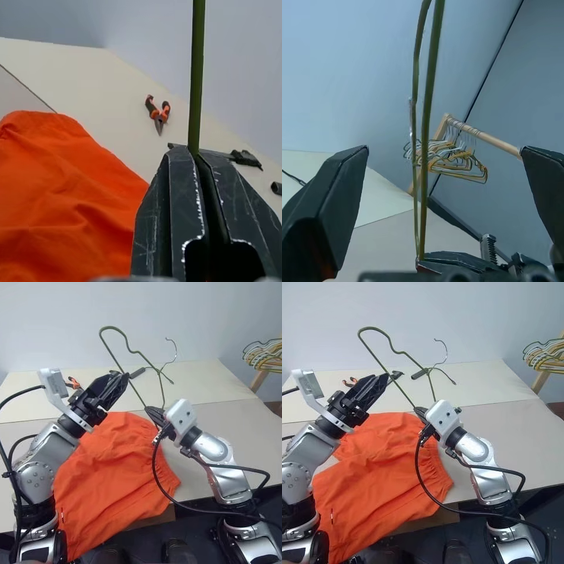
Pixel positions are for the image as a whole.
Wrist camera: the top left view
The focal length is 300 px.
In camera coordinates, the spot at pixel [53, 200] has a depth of 27.6 cm.
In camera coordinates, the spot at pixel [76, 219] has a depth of 26.0 cm.
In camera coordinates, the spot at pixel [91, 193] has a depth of 31.3 cm.
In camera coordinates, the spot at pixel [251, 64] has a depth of 63.4 cm.
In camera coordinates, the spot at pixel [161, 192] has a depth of 7.2 cm.
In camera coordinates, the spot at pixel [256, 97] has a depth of 63.9 cm.
